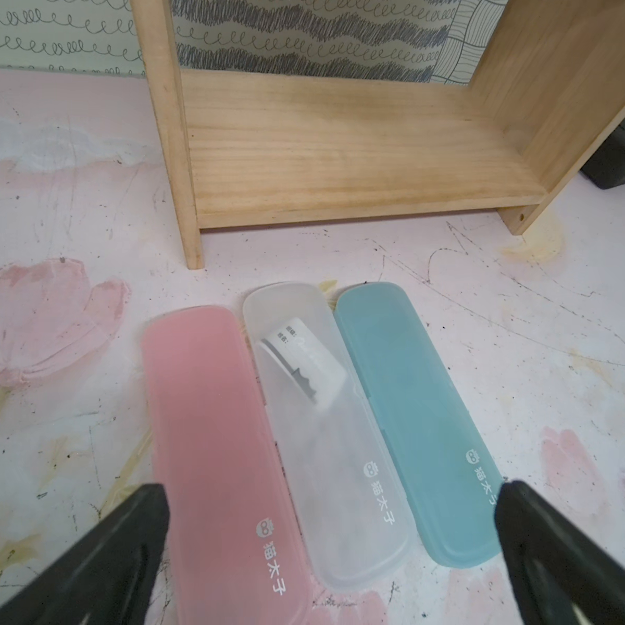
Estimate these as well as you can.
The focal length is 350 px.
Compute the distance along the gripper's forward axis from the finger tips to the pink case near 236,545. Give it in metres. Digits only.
0.068
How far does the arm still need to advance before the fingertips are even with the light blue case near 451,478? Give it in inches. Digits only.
4.5
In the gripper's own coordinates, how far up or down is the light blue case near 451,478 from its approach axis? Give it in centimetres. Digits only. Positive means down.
13.5
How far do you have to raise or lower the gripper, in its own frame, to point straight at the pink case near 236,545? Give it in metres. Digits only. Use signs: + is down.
0.134
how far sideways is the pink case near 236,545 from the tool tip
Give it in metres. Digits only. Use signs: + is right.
-0.059
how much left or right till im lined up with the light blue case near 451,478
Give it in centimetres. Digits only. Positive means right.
8.8
